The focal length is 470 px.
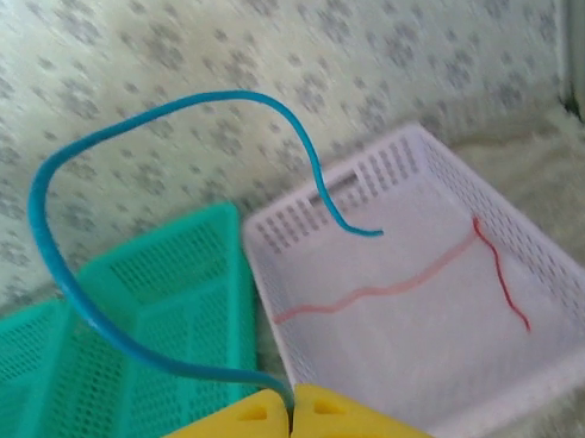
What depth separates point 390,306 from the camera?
50.9 centimetres

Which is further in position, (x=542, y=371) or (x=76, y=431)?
(x=76, y=431)

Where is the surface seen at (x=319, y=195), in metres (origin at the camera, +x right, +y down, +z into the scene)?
(0.034, -0.029, 0.587)

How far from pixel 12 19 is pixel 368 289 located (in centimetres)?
46.5

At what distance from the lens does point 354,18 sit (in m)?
0.52

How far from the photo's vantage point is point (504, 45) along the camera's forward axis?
1.857 feet

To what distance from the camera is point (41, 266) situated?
66.1cm

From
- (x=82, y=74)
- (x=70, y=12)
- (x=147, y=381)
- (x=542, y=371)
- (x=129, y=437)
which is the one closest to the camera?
(x=542, y=371)

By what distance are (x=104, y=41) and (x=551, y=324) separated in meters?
0.52

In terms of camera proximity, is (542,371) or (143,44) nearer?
(542,371)

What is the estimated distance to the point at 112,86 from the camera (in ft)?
1.69

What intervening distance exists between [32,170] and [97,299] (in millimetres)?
188

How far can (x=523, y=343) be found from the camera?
0.42 m

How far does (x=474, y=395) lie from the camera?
1.348ft

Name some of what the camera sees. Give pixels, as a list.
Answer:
- loose cable [367, 293]

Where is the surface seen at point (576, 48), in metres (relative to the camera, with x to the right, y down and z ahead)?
(0.339, -0.204, 0.565)

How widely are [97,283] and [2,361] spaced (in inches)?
8.23

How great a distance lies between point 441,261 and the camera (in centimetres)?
51.7
